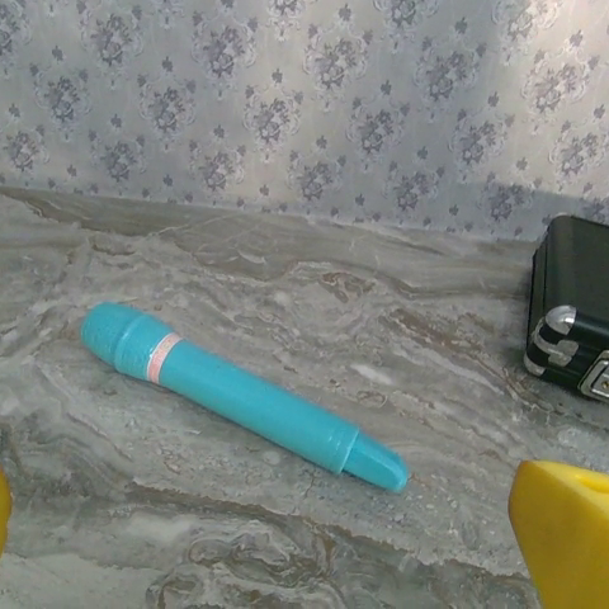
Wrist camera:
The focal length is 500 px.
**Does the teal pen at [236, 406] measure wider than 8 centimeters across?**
No

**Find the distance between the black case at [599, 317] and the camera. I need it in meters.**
Around 0.356 meters.

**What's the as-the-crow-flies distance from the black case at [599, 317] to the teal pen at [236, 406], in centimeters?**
27.0 centimeters

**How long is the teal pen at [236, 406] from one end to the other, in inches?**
I'd put the teal pen at [236, 406] at 9.3 inches.

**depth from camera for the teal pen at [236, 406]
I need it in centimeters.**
Roughly 31.7 centimeters from the viewpoint.

